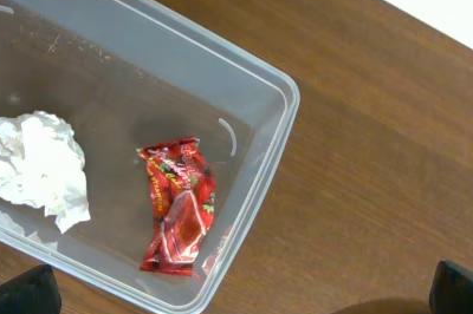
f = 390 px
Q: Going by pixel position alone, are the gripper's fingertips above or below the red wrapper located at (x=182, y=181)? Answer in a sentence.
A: In the picture, the gripper's fingertips are below the red wrapper located at (x=182, y=181).
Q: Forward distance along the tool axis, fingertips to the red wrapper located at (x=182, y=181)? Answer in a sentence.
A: Measured along the approach axis, the fingertips are short of the red wrapper located at (x=182, y=181) by 8.1 inches.
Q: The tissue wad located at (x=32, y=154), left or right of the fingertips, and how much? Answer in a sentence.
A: To line the gripper up with the tissue wad located at (x=32, y=154), it needs to move 6.3 inches left.
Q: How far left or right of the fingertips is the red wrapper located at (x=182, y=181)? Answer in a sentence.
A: To line the gripper up with the red wrapper located at (x=182, y=181), it needs to move 2.2 inches left.
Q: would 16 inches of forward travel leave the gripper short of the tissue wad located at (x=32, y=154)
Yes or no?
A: No.
